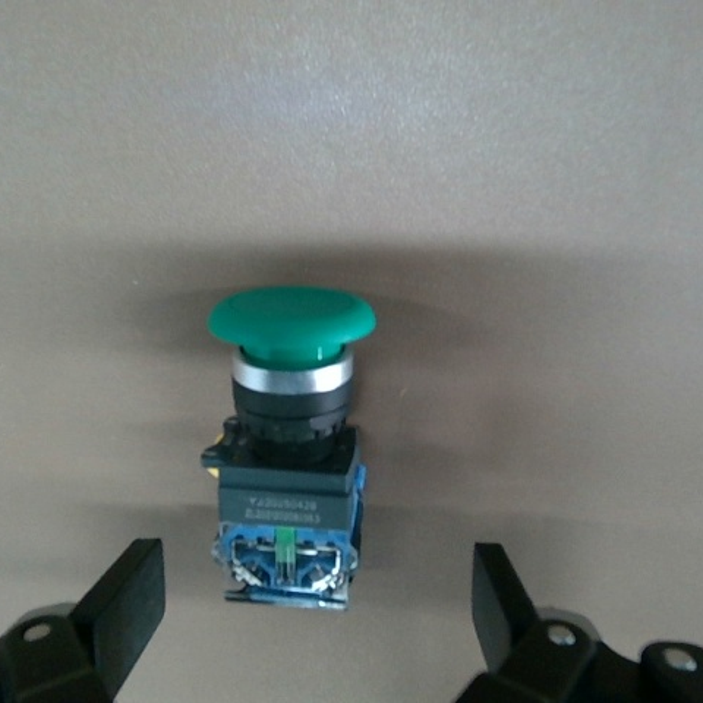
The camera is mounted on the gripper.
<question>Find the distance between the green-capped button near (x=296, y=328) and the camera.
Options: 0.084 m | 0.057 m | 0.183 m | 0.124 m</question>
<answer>0.124 m</answer>
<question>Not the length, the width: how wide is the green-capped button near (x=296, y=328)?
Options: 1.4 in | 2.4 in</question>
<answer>1.4 in</answer>
